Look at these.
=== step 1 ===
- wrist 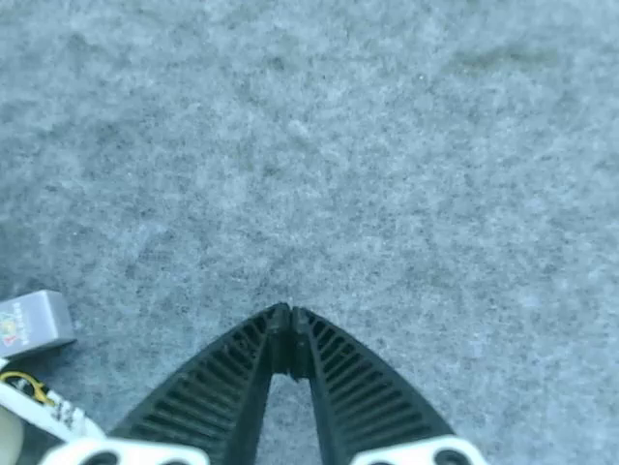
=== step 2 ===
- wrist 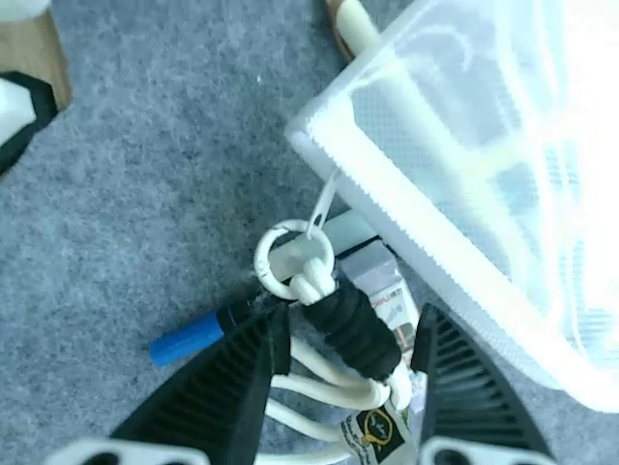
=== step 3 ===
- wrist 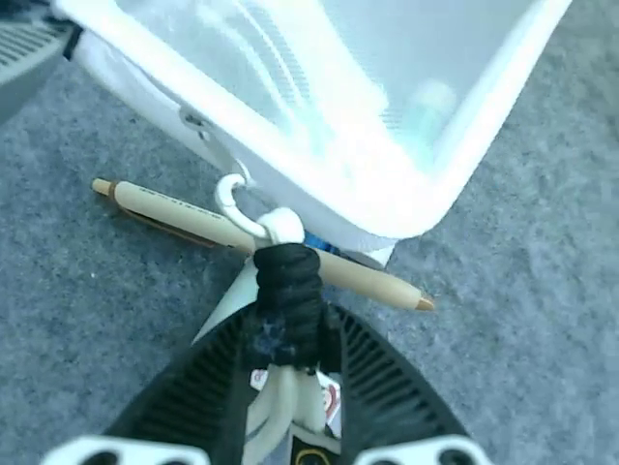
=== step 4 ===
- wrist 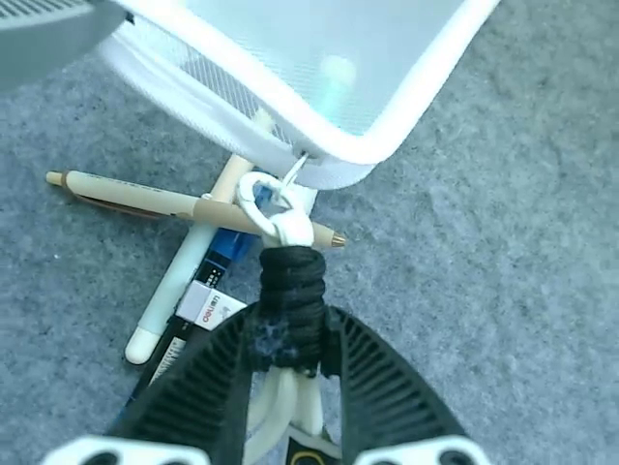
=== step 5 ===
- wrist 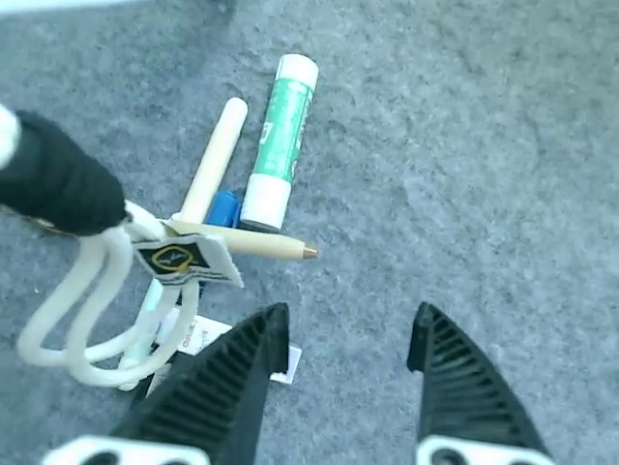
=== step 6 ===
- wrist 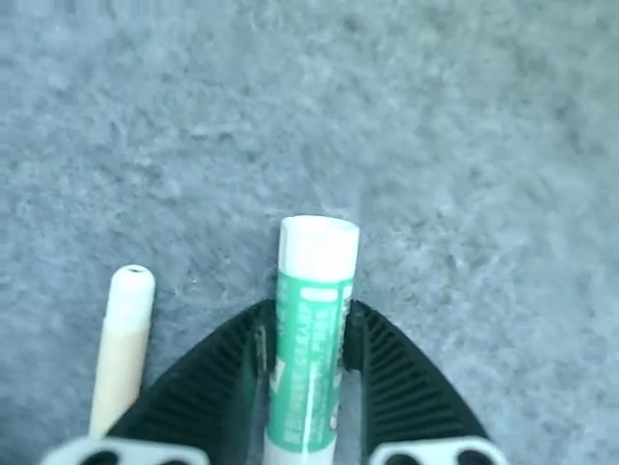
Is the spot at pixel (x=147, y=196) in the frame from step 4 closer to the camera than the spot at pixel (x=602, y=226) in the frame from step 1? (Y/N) N.
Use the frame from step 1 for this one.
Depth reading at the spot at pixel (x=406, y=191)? 141 mm.
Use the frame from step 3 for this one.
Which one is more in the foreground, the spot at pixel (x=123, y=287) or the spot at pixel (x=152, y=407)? The spot at pixel (x=152, y=407).
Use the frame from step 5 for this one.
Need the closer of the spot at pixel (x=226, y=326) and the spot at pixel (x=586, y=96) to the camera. The spot at pixel (x=226, y=326).
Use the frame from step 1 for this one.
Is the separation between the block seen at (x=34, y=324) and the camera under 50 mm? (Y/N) N.
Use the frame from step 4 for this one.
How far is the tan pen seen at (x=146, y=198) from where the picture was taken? 200 mm.
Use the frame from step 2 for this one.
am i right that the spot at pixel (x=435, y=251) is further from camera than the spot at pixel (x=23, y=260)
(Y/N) N.
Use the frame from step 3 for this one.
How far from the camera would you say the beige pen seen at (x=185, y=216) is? 174 mm.
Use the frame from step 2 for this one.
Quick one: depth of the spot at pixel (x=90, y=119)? 140 mm.
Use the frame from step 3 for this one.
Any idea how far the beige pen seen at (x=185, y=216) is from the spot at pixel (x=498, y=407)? 146 mm.
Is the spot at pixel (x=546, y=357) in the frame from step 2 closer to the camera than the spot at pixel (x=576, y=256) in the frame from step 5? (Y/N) Y.
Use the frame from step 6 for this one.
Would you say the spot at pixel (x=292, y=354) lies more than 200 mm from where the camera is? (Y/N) N.
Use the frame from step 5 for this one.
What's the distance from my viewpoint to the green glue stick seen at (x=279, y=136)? 201 mm.
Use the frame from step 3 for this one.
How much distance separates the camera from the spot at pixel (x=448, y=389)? 175 mm.
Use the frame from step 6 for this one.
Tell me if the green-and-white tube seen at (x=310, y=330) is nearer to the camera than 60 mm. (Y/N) N.
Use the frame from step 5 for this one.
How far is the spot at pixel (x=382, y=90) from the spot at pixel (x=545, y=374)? 160 mm.
